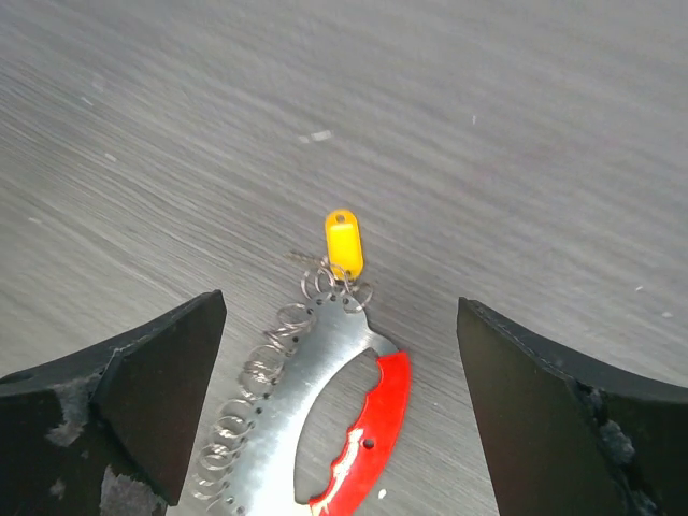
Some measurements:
How long is the yellow tag?
A: 0.092 m
B: 0.334 m
C: 0.175 m
D: 0.048 m
D
How far from the camera would you say the yellow tag is?
A: 0.479 m
B: 0.280 m
B
open gripper how much for the yellow tag?
0.022 m
